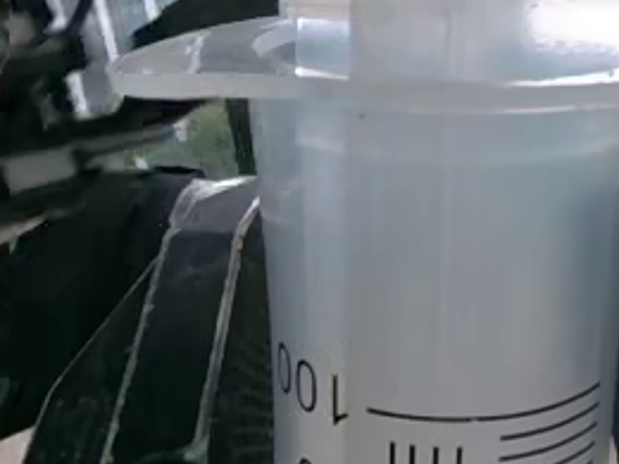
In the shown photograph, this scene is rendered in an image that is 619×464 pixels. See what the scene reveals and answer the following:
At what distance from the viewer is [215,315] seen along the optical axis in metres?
0.07

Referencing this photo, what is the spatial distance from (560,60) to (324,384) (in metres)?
0.03

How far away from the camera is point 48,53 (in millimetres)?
259

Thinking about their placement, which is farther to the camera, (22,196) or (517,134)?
(22,196)

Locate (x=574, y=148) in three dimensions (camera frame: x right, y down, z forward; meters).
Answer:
(0.021, -0.007, 0.074)

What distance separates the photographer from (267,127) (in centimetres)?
8.0

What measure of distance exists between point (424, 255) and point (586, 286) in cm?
1.5

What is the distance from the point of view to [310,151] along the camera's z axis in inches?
3.03

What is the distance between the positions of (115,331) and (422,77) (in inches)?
1.21

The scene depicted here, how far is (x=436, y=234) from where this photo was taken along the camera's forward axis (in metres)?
0.07

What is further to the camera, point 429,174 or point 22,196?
point 22,196

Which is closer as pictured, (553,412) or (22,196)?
(553,412)

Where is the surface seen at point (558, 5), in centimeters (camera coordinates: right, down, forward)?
(1.9, -1.8, 7.1)

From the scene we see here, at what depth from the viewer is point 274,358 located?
8.6 centimetres

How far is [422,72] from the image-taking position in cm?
7.2

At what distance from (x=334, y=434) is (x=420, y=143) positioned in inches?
1.08

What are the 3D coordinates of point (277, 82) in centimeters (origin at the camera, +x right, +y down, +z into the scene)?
(-0.3, -1.2, 7.5)

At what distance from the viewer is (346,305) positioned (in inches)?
3.11

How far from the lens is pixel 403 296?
77mm
